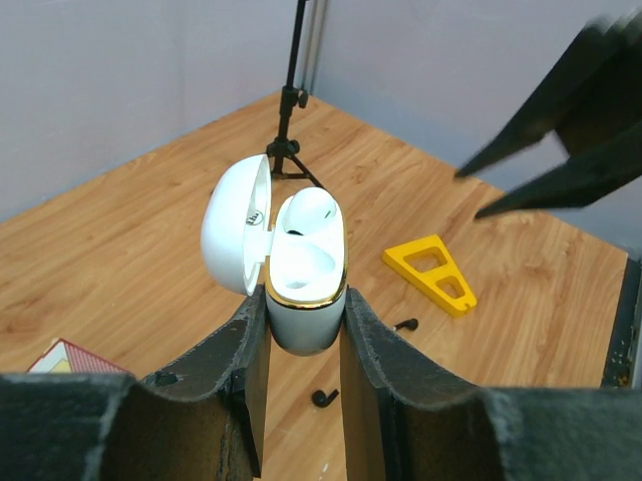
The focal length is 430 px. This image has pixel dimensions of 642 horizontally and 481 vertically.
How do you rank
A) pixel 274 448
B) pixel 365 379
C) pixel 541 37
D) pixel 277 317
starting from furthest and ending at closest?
pixel 541 37, pixel 274 448, pixel 277 317, pixel 365 379

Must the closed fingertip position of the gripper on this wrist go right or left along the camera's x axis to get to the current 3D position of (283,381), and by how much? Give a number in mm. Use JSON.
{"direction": "left", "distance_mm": 35}

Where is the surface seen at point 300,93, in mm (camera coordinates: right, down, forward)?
(-29, -201, 596)

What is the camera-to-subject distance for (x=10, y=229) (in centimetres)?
53.0

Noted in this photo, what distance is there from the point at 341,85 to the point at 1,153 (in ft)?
2.094

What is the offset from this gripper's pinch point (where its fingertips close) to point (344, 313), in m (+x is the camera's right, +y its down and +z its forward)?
(0.011, 0.001, -0.029)

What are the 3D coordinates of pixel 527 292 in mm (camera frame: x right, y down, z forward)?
(289, 73, 612)

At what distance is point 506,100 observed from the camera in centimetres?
75.5

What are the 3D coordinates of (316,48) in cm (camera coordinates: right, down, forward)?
(-1.0, -40.0, 90.4)

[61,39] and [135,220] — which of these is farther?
[135,220]

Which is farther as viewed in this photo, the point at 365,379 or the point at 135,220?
the point at 135,220

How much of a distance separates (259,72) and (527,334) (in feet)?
2.091

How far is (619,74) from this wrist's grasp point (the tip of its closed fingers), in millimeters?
215

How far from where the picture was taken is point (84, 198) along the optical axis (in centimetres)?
59.0

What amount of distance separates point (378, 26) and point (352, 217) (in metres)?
0.401

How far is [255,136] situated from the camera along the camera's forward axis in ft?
2.525

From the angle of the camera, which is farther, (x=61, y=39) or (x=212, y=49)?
(x=212, y=49)

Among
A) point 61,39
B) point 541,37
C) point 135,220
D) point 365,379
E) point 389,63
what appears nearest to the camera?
point 365,379

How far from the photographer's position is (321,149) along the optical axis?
775 mm

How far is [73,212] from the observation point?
0.568m

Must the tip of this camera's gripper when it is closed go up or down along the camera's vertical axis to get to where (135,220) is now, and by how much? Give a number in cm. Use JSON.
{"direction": "up", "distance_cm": 4.5}

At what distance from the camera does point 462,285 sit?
1.893 feet

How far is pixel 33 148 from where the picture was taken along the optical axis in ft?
1.733

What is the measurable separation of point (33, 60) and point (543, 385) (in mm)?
694

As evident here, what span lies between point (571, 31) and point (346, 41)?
0.396 meters

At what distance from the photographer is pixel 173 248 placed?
1.824 feet

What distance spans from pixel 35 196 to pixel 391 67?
2.120ft
